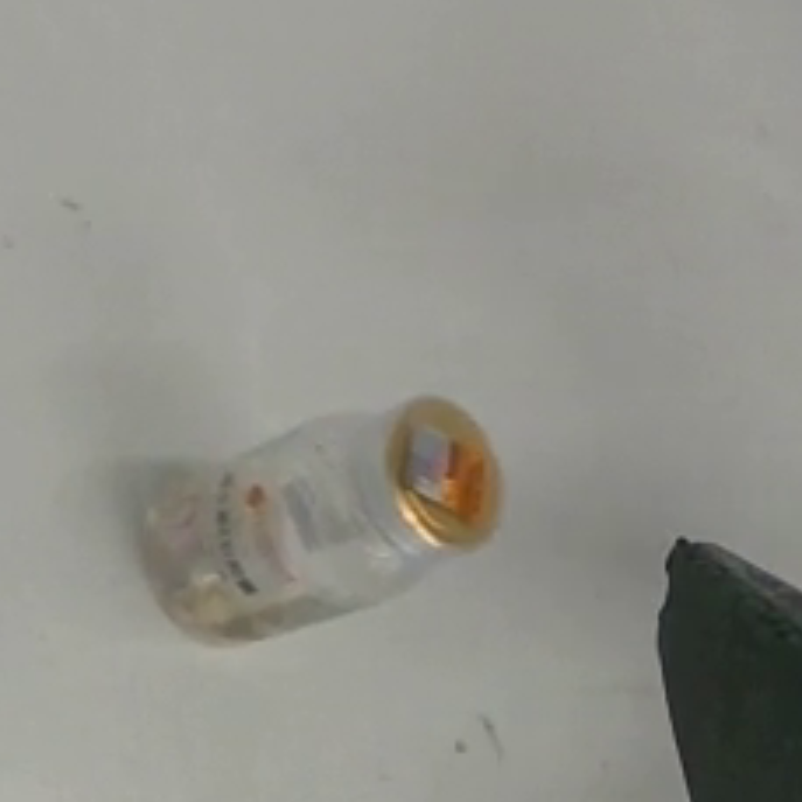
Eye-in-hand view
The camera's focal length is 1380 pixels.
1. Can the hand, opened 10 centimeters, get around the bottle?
Yes
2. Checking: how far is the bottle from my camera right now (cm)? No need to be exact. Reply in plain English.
Maybe 34 centimeters.
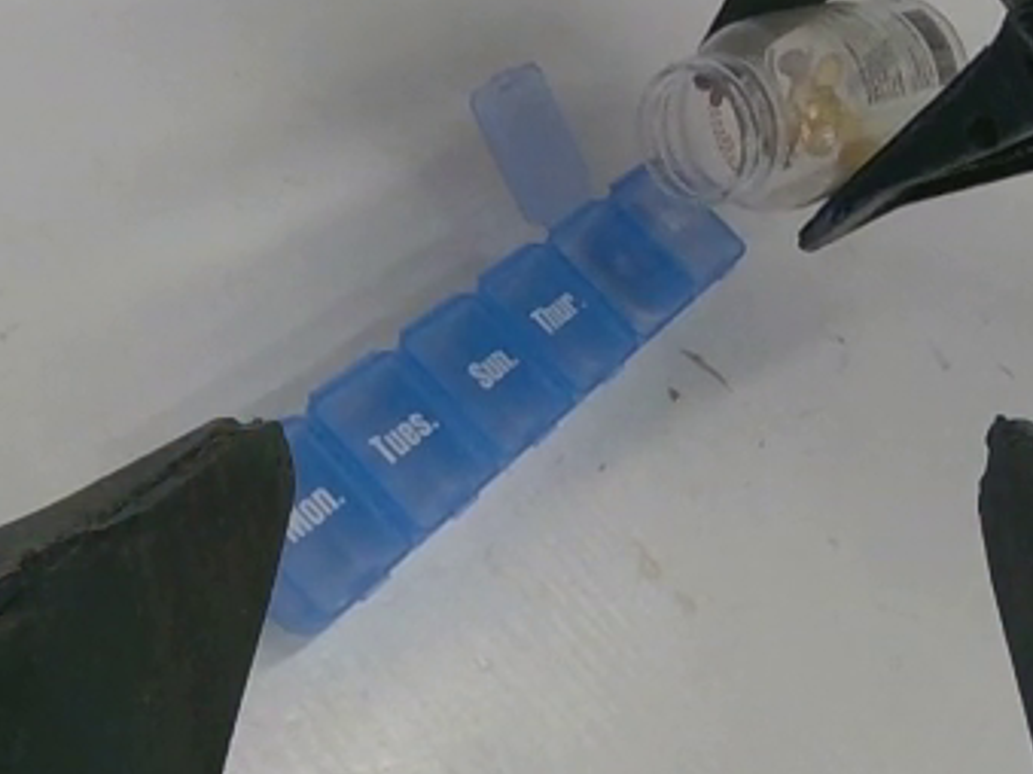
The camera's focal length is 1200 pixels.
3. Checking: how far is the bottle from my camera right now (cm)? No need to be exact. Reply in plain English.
Maybe 29 centimeters.
